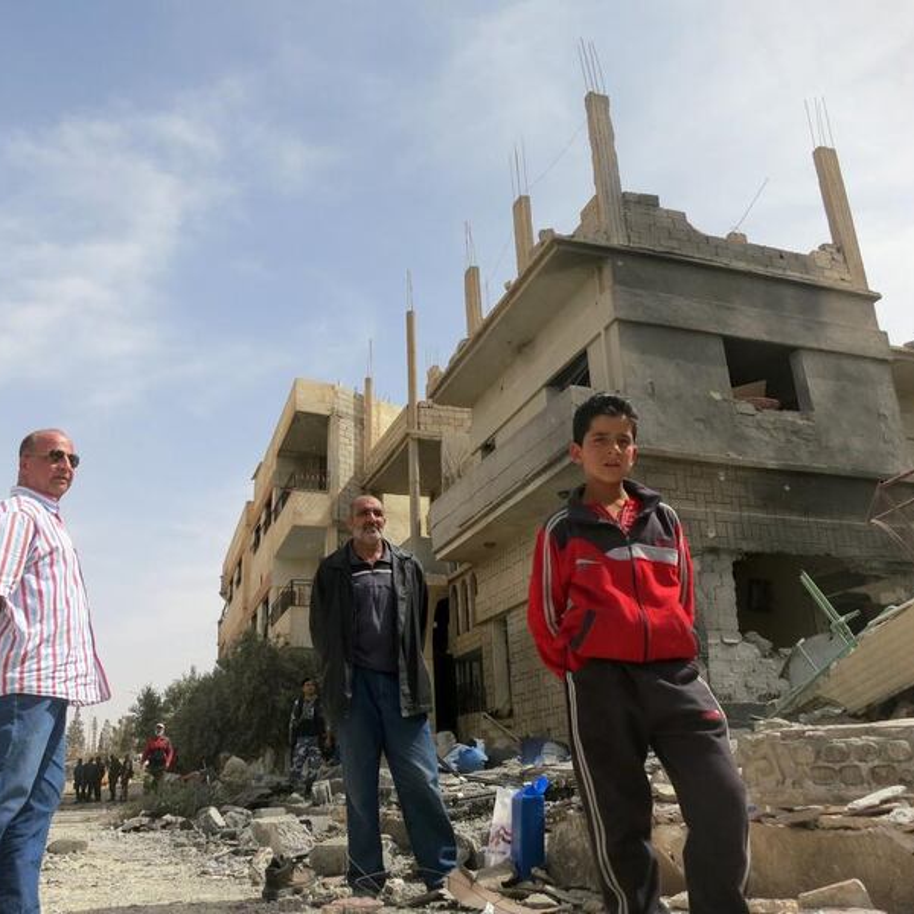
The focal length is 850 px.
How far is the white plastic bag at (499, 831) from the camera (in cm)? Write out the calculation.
Endpoints: (502, 786), (496, 866)
Physical span ≈ 40.0 cm
Span in pixels = √((502 - 496)² + (866 - 786)²) = 80 px
Depth = focal length · physical span / span in pixels = 850 · 40.0 / 80 = 425.0 cm
